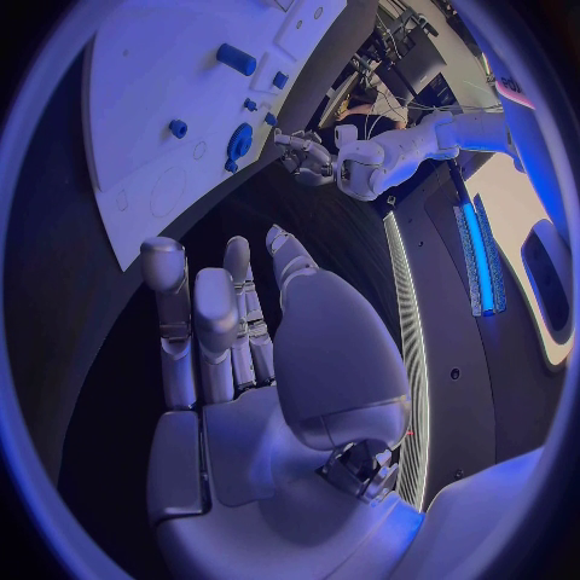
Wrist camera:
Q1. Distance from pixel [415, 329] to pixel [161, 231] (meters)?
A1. 1.73 m

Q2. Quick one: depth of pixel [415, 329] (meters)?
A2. 1.20 m

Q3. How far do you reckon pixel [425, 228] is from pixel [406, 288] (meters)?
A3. 0.77 m

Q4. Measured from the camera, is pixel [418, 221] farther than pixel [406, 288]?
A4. Yep

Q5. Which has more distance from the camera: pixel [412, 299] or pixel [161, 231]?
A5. Pixel [412, 299]

